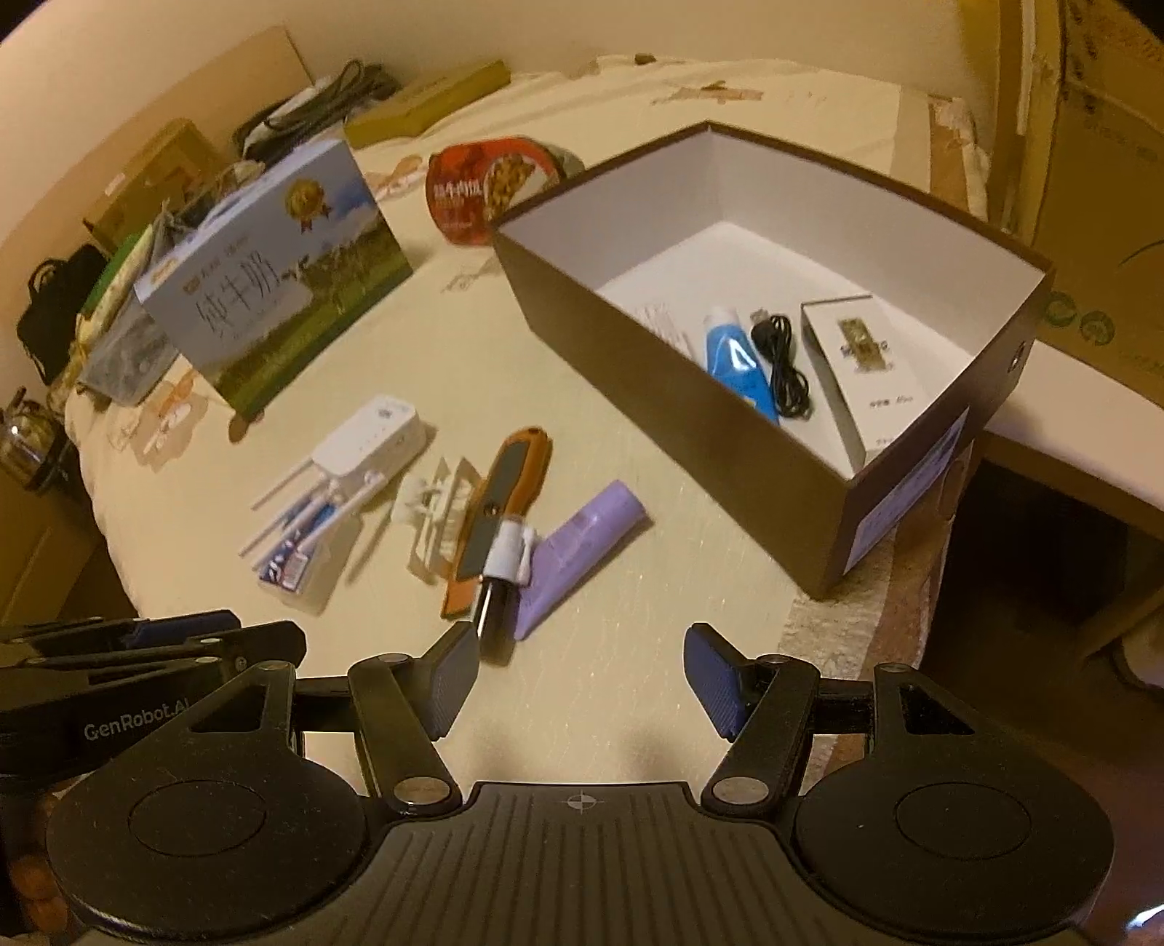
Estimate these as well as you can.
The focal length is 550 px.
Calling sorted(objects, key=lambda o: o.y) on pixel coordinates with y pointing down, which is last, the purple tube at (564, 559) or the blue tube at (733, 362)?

the purple tube

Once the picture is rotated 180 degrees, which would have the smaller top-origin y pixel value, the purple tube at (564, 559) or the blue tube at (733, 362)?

the purple tube

